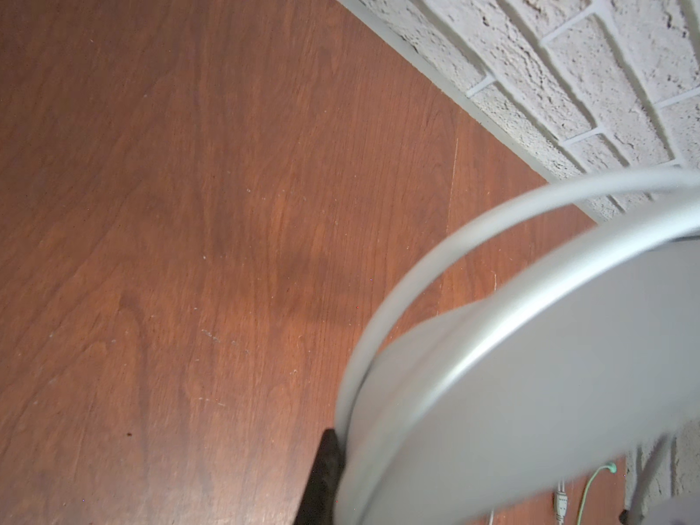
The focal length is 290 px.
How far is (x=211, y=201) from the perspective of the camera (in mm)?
186

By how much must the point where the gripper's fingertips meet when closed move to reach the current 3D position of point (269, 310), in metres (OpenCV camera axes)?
(-0.054, -0.023, 0.109)

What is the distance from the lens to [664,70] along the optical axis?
313mm

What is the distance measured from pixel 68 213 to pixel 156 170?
0.152ft

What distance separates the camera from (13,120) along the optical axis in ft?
0.46

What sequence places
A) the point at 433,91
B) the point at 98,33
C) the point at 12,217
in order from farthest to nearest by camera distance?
the point at 433,91 → the point at 98,33 → the point at 12,217

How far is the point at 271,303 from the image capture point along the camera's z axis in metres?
0.20

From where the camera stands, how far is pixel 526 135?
16.69 inches

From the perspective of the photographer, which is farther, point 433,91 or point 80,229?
point 433,91

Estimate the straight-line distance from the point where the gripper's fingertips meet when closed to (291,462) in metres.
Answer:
0.14

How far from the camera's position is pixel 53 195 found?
0.15m

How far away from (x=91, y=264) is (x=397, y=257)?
0.21 meters

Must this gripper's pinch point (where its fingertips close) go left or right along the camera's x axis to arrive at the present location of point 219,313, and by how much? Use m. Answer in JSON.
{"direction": "left", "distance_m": 0.080}

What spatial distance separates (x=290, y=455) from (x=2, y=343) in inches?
6.52

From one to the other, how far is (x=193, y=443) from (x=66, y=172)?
0.505ft

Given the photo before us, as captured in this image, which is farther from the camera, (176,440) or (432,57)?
(432,57)

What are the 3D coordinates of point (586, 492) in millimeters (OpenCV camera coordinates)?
(386, 351, 472)

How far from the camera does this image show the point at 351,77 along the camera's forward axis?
0.834 ft

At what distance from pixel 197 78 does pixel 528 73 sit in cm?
34.1

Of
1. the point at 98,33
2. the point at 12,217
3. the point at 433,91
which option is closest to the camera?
the point at 12,217

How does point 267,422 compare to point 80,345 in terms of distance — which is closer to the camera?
point 80,345

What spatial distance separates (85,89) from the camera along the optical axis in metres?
0.15

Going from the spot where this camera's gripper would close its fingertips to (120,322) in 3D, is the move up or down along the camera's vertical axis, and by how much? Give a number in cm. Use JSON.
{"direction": "up", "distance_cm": 2.4}

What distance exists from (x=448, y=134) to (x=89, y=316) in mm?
332

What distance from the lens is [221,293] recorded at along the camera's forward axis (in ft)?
0.61

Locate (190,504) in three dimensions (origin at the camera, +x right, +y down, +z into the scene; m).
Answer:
(-0.094, 0.134, 0.168)

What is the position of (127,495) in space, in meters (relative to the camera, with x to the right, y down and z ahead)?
(-0.119, 0.117, 0.153)
